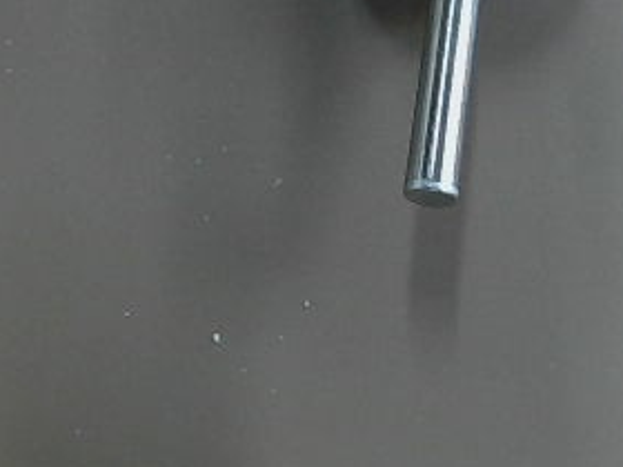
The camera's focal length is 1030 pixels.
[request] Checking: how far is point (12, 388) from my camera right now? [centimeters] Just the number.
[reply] 39.9
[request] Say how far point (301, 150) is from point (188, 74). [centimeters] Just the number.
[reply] 5.6
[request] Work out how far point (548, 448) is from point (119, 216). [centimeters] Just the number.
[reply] 18.8
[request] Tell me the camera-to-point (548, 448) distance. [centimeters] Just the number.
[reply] 38.6
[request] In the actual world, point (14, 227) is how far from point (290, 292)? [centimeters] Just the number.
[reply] 11.3
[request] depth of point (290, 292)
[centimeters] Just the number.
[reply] 40.0
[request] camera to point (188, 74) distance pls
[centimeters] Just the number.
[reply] 41.6
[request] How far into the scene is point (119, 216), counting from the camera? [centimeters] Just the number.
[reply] 40.8
